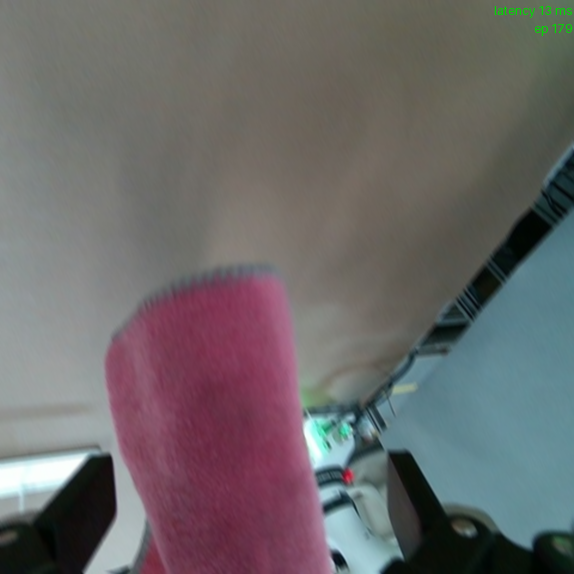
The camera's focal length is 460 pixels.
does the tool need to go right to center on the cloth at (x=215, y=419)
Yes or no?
no

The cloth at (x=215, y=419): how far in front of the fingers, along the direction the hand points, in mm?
59mm

